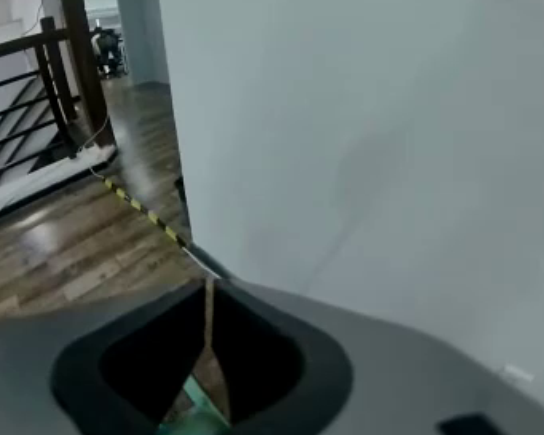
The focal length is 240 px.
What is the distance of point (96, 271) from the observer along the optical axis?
3.023 feet

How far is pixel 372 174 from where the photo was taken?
390mm

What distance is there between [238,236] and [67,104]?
111.61 inches

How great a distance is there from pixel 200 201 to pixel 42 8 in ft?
13.25

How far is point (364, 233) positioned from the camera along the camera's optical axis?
0.47 metres

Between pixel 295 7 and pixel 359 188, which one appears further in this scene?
pixel 359 188

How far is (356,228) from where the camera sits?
470mm

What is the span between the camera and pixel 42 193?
1.15 meters

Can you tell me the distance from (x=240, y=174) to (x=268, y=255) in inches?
9.98

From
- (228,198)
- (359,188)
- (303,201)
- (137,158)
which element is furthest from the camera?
(137,158)

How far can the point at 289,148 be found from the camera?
45.6cm

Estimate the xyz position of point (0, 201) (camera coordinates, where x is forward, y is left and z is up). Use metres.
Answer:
(0.962, 1.717, -0.012)

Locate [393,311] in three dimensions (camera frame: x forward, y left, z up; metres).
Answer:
(0.528, -0.267, -0.210)

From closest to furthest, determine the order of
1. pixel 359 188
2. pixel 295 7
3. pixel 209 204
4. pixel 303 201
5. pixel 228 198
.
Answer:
1. pixel 295 7
2. pixel 359 188
3. pixel 303 201
4. pixel 228 198
5. pixel 209 204

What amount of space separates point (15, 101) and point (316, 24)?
121.65 inches

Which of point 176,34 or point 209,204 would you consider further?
point 209,204

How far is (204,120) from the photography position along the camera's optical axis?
553mm

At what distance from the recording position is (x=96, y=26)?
3.06 metres

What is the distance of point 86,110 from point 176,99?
129.4cm

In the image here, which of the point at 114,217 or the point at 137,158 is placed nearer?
the point at 114,217

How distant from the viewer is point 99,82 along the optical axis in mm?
1193

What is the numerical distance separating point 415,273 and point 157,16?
4.49 metres

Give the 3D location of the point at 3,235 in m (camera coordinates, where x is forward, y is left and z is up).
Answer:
(0.899, 1.523, -0.213)
